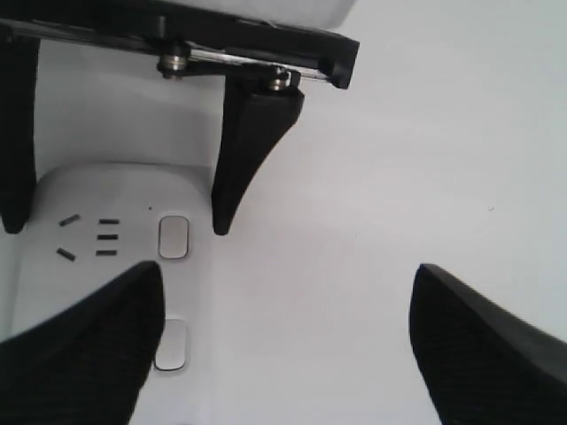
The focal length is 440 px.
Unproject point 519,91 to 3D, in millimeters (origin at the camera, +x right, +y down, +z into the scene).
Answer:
(154, -67, 288)

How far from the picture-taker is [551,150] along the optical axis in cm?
27.8

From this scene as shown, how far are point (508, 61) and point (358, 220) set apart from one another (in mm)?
162

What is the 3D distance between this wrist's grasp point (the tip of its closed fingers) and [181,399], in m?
0.072

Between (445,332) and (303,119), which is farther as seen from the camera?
(303,119)

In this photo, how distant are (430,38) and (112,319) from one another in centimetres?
26.7

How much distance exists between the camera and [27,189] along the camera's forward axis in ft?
0.564

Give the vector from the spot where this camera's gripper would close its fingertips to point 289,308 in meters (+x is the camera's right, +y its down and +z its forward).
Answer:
(0.001, 0.021, 0.091)

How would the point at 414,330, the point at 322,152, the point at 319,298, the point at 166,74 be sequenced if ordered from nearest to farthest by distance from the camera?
the point at 414,330, the point at 166,74, the point at 319,298, the point at 322,152

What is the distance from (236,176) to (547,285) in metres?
0.189

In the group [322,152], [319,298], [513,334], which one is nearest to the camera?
[513,334]

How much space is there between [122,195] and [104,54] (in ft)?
0.301

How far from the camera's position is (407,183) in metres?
0.247

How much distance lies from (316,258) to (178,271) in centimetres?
7.4

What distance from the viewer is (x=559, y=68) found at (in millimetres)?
302

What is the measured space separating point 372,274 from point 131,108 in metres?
0.150

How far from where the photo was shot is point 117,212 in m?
0.180

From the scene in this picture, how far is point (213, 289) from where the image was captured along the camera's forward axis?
0.206 meters

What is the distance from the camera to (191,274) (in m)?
0.180

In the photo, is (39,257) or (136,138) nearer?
(39,257)

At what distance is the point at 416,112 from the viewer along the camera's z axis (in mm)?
264

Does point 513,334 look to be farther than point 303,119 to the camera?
No

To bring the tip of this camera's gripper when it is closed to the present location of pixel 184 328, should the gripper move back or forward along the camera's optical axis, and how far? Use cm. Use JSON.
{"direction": "forward", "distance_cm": 5.2}

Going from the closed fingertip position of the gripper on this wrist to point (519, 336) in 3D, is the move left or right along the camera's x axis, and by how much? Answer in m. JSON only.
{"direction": "right", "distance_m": 0.041}

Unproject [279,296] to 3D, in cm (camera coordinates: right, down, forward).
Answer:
(-0.2, 4.9, 21.2)

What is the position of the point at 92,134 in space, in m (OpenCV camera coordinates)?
(-0.094, -0.030, 0.216)

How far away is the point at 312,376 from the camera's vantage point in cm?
20.4
